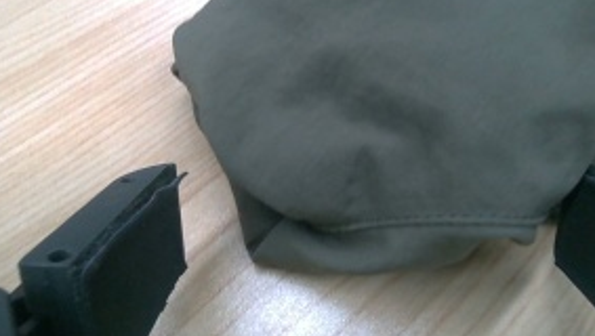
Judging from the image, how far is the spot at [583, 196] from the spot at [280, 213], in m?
0.060 m.
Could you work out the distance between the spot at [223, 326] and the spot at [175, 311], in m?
0.012 m.
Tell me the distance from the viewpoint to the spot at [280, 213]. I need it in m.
0.103 m.
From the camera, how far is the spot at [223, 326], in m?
0.106 m.
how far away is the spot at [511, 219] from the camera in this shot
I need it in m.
0.081 m.
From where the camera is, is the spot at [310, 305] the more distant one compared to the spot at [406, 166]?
Yep.
